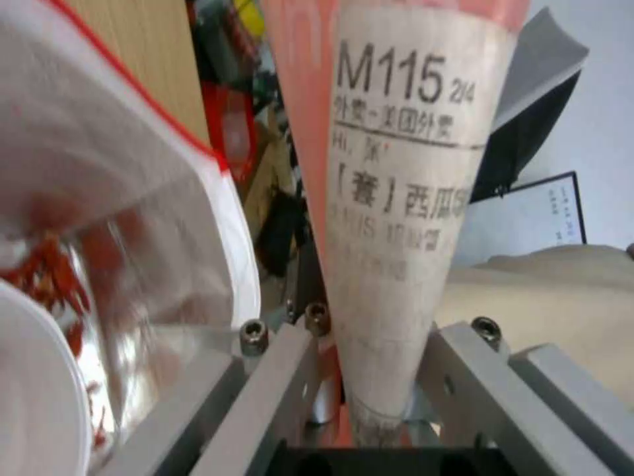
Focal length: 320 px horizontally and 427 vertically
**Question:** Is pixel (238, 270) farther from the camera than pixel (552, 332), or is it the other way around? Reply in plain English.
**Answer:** In this photo, of pixel (238, 270) and pixel (552, 332), the more distant one is pixel (552, 332).

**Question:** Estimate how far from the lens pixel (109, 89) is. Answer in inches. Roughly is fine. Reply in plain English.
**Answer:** The distance between the camera and pixel (109, 89) comes out to 8 in.

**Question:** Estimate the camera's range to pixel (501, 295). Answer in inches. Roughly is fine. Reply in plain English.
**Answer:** In this image, the depth of pixel (501, 295) is roughly 24 in.

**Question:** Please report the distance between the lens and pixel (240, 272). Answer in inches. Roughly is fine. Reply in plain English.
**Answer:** The depth of pixel (240, 272) is 11 in.

